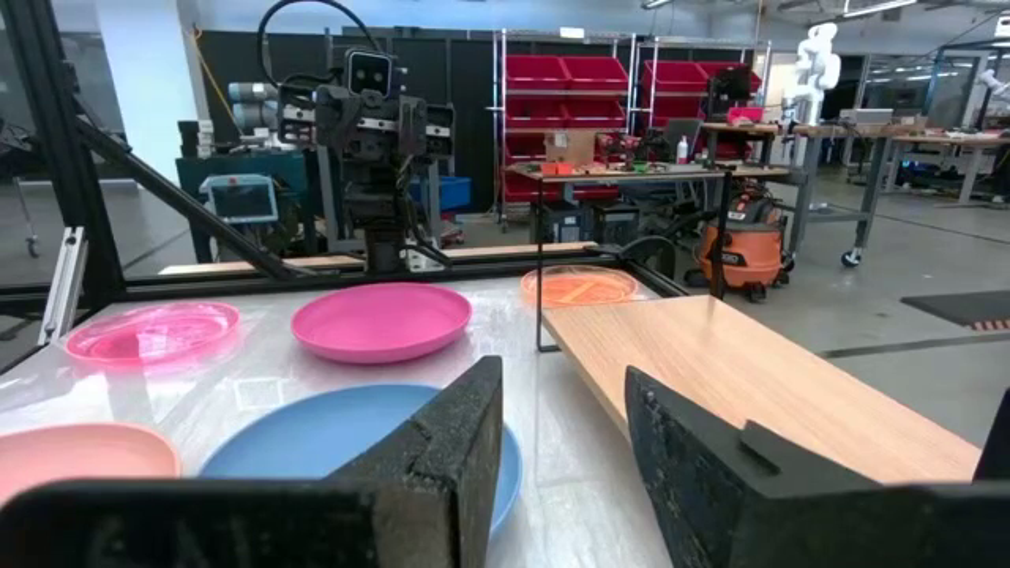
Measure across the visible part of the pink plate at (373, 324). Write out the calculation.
Physical size ≈ 18.2 cm
Edges: (294, 331), (468, 315)
Size in the image = sqrt((468 - 294)^2 + (331 - 315)^2) = 175 px
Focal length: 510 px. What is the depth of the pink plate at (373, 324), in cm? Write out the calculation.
Depth = focal length * physical size / size in the image = 510 * 18.2 / 175 = 53.0 cm
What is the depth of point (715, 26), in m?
4.562
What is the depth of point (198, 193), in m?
2.445
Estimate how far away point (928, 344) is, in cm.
228.8
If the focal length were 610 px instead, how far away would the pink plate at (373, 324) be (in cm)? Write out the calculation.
Depth = focal length * physical size / size in the image = 610 * 18.2 / 175 = 63.4 cm
